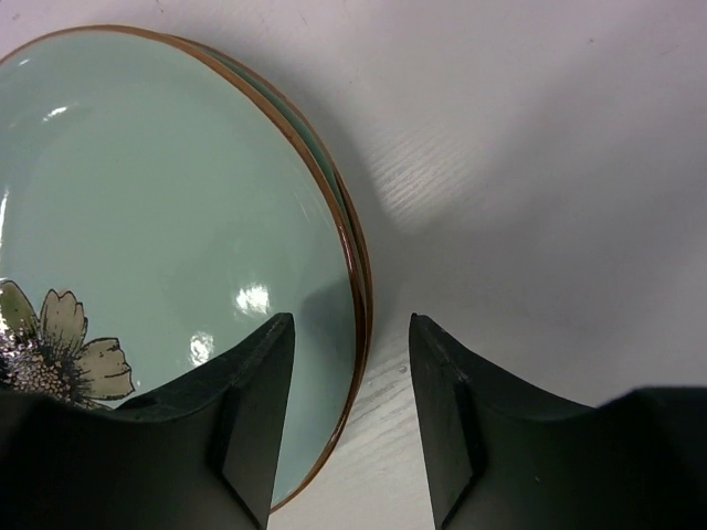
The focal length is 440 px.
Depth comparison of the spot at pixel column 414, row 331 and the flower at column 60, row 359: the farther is the flower at column 60, row 359.
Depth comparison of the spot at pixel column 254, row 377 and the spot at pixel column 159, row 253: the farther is the spot at pixel column 159, row 253.
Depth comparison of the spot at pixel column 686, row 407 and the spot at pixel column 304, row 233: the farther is the spot at pixel column 304, row 233.
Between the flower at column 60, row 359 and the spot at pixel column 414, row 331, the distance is 0.164 meters.
